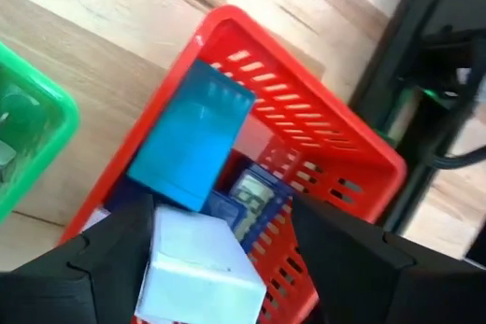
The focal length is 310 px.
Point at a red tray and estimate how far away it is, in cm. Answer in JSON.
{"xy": [315, 115], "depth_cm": 13.5}
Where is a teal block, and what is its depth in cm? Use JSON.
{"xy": [194, 133], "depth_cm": 13.0}
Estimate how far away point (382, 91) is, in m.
0.181
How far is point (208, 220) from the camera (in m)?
0.130
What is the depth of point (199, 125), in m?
0.131
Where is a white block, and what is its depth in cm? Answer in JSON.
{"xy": [198, 267], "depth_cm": 8.1}
